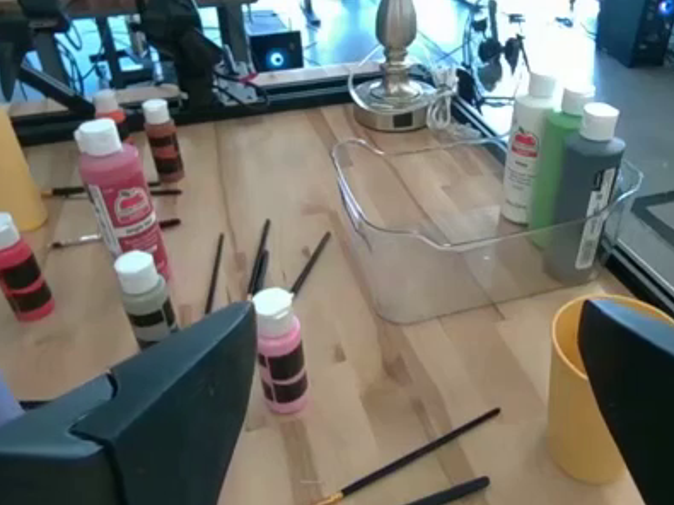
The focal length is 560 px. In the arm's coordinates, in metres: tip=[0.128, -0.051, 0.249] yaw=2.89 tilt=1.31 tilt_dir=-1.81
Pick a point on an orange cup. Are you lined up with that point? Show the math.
Orange cup: at (574, 417)
Spot straight below the gripper: below the image
Error right in the image ≈ 0.096 m
Error up in the image ≈ 0.132 m
Image right, in the arm's axes = (cos(yaw), sin(yaw)) = (cos(2.89), sin(2.89)) = (-0.969, 0.249)
Image up, in the arm's axes = (-sin(yaw), cos(yaw)) = (-0.249, -0.969)
Move = error right × image right + error up × image up = 0.096 × (-0.969, 0.249) + 0.132 × (-0.249, -0.969) = (-0.126, -0.104) m
Target = tip + move = (0.128, -0.051) + (-0.126, -0.104) = (0.002, -0.155) m
Distance to move = √((-0.126)² + (-0.104)²) = 0.163 m
Lined up (within 0.02 m)? 0.163 ≥ 0.02, so no
